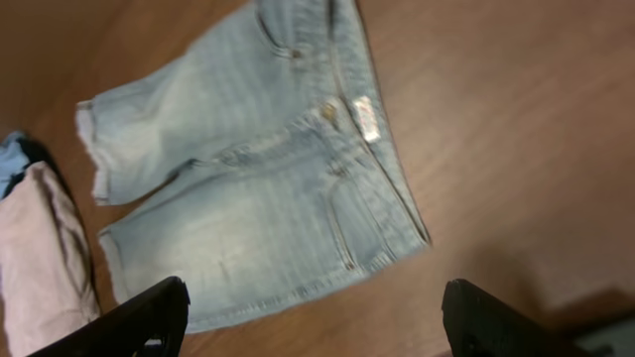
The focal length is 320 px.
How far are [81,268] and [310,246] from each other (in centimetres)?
46.4

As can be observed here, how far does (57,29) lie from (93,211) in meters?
0.33

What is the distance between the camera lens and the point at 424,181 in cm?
35.4

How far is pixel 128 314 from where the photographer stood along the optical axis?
0.07 m

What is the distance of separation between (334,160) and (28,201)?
2.132 ft

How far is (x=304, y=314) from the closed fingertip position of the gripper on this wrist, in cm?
35.0

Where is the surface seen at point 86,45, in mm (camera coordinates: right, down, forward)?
(-440, -255, 615)

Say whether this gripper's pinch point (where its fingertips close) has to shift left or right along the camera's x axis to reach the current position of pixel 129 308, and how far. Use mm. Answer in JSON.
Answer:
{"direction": "left", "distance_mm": 41}

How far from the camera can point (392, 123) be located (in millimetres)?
371

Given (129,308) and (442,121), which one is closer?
(129,308)

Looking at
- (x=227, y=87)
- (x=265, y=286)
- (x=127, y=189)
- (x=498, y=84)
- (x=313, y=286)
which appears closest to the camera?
(x=498, y=84)

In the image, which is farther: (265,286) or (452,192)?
(265,286)

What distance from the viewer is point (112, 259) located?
0.58 metres

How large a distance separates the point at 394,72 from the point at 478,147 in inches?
4.91

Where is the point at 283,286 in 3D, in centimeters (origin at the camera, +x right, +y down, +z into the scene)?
(-4.2, 14.4, 42.6)

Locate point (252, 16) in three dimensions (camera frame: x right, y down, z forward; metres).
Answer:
(-0.089, -0.231, 0.459)

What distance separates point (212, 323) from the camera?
1.565 feet

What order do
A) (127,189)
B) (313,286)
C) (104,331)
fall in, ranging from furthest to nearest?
(127,189) > (313,286) > (104,331)

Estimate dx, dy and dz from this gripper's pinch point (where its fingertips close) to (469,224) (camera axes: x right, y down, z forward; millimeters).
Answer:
(162, 15, 239)

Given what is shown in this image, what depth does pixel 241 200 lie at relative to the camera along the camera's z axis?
459mm

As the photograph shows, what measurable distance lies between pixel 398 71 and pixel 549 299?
0.911 feet

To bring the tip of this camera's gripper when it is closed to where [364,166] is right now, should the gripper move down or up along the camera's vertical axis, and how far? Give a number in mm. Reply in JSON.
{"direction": "up", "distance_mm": 48}

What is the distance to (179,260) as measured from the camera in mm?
510

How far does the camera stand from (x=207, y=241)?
0.48 metres

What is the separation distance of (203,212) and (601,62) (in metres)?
0.50

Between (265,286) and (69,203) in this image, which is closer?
(265,286)

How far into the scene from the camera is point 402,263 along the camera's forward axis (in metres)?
0.36
